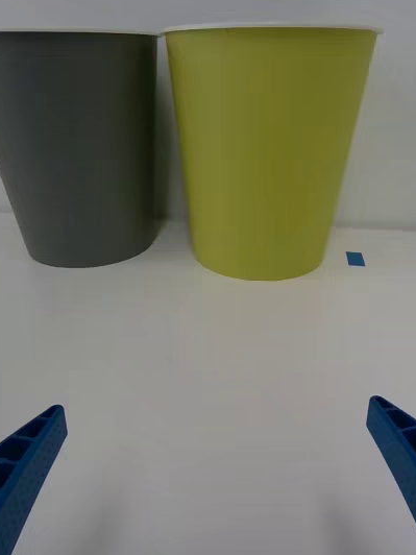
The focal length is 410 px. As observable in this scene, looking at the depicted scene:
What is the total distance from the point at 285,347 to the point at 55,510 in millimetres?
199

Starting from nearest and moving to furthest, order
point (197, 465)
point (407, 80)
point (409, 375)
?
point (197, 465) → point (409, 375) → point (407, 80)

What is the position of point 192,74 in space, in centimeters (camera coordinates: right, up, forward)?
(-1.3, 17.3, 35.5)

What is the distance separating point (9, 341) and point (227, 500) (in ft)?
0.752

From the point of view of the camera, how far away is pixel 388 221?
564mm

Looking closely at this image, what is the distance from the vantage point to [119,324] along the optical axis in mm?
365

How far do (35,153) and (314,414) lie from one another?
0.340 m

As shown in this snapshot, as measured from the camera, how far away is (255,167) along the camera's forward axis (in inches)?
14.61

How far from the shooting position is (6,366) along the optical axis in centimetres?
31.6

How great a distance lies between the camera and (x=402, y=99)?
49.0 cm

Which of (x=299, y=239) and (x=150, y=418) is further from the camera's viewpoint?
(x=299, y=239)

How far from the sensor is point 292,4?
1.510 feet

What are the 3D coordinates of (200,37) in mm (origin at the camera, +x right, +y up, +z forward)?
(-6, 191, 330)

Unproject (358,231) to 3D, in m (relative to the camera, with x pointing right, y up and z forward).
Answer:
(0.207, 0.063, 0.560)

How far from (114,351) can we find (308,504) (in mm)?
187

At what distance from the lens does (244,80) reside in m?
0.334

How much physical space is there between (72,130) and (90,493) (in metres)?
0.311

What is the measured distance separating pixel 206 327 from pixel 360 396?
139 millimetres

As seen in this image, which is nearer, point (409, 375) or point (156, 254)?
point (409, 375)

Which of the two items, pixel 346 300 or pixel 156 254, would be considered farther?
pixel 156 254

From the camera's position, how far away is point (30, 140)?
390 mm

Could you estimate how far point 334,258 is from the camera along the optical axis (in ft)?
1.582

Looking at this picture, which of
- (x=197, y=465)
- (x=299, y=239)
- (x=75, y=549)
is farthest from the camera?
(x=299, y=239)
